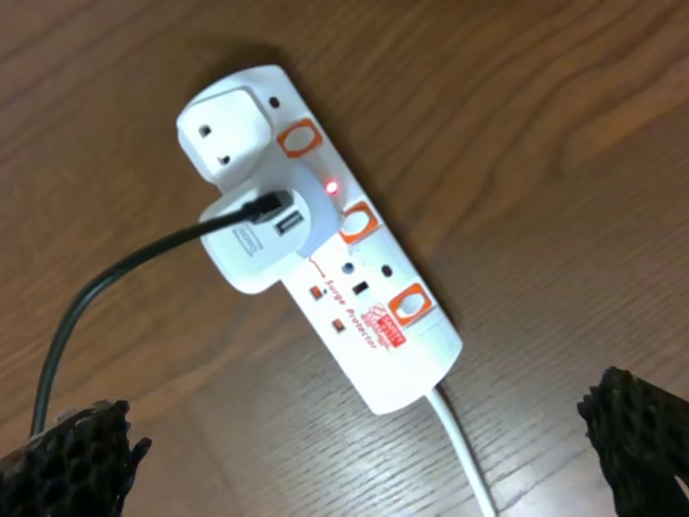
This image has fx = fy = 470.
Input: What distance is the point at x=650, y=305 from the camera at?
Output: The point at x=650, y=305 sits about 26.9 centimeters away.
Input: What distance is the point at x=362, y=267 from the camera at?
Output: The point at x=362, y=267 sits about 25.6 centimeters away.
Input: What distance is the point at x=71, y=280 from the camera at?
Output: The point at x=71, y=280 sits about 30.4 centimeters away.
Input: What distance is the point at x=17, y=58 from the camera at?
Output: The point at x=17, y=58 sits about 28.6 centimeters away.
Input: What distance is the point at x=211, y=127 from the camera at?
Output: The point at x=211, y=127 sits about 25.1 centimeters away.
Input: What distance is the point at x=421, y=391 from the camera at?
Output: The point at x=421, y=391 sits about 26.3 centimeters away.
